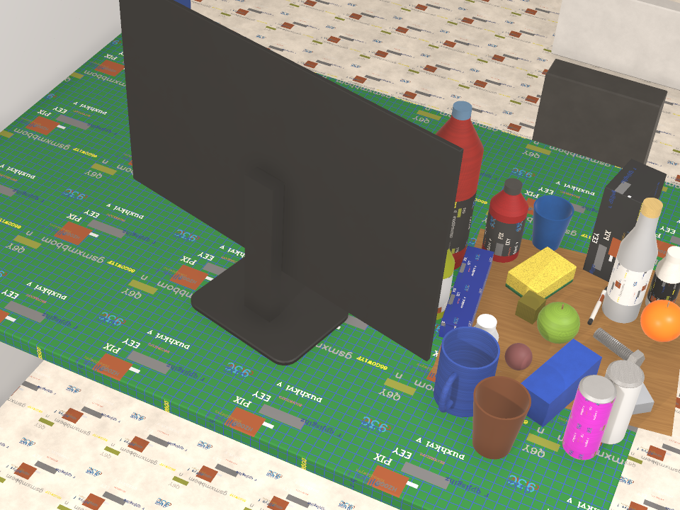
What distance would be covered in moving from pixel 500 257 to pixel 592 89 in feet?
4.031

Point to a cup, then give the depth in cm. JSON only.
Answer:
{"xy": [499, 404], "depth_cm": 168.0}

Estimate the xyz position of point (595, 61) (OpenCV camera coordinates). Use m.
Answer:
(0.815, -0.618, 3.672)

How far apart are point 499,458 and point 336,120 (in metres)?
0.550

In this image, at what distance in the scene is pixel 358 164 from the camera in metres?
1.547

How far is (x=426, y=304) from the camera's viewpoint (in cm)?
160.2

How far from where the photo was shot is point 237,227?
71.18 inches

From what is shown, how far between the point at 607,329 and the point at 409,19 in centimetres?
216.3

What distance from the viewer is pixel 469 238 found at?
80.00 inches

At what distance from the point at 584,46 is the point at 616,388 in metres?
2.240

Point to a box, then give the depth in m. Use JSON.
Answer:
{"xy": [620, 214], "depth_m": 1.875}

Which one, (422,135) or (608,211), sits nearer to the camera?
(422,135)

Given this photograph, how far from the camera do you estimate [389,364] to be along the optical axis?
5.898ft

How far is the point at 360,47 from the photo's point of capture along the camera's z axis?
12.109 ft

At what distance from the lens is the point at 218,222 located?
1.836 meters

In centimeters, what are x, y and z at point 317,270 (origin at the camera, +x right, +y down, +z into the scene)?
(-3.4, 2.4, 172.8)

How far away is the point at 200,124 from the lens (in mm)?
1734

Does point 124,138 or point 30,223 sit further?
point 124,138

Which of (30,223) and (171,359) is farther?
(30,223)
